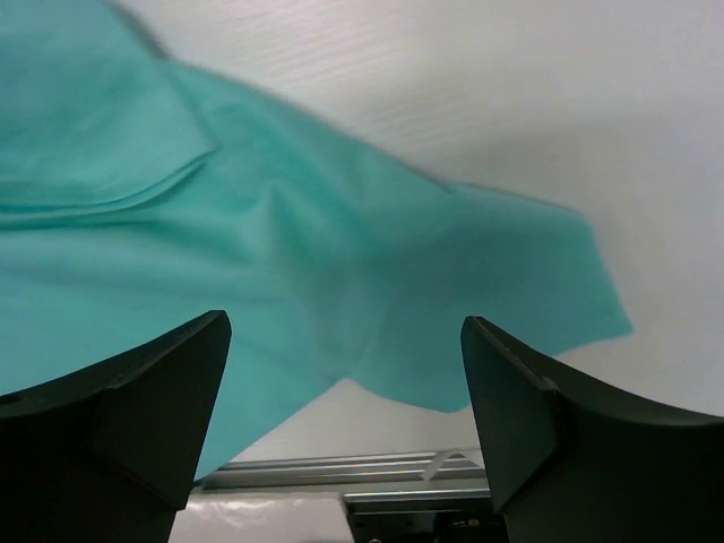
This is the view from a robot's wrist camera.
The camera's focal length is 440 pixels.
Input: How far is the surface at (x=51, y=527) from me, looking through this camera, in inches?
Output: 2.8 inches
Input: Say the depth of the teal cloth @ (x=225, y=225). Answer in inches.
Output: 9.9 inches
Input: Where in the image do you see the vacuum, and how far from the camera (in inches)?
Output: This photo doesn't show any vacuum.
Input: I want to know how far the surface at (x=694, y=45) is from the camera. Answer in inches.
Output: 7.3 inches
